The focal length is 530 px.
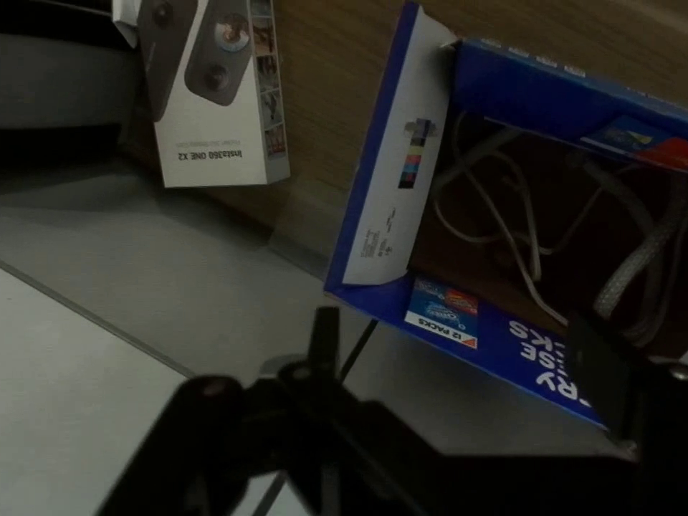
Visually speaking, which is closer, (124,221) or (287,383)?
(287,383)

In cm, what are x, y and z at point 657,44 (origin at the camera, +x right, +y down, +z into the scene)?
(25.4, -17.3, 42.0)

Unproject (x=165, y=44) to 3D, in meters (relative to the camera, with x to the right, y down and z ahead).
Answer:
(-0.166, -0.198, 0.494)

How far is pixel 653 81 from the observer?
42.8cm

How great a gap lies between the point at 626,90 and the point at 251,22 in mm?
338

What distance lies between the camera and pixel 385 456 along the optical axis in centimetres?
8.5

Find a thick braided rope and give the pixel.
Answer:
(623,279)

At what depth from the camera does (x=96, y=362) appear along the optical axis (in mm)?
345

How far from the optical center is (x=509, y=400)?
49.4 cm

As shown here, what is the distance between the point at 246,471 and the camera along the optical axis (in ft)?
0.375

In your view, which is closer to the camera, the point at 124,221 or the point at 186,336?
the point at 186,336

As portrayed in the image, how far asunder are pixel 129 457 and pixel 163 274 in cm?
20.0

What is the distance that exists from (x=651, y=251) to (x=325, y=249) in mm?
307

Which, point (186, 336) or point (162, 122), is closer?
point (186, 336)

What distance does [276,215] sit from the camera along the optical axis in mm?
572

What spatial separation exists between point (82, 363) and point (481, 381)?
0.346 m

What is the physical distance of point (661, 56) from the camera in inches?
16.60

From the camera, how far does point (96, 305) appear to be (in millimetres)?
395
